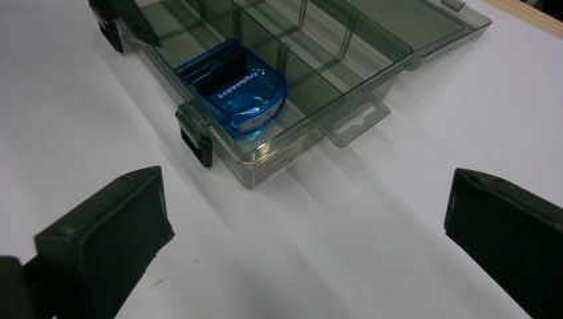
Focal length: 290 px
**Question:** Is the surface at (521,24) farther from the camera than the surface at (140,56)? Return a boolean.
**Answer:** True

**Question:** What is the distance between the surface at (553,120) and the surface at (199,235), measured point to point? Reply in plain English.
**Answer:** About 26.4 cm.

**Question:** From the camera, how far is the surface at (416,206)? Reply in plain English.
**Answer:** It's 16.8 cm away.

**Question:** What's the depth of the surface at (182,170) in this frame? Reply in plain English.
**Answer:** The depth is 16.7 cm.

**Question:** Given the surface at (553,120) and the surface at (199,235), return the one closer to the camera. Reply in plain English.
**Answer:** the surface at (199,235)

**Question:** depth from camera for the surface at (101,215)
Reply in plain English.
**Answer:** 6.2 cm or so.

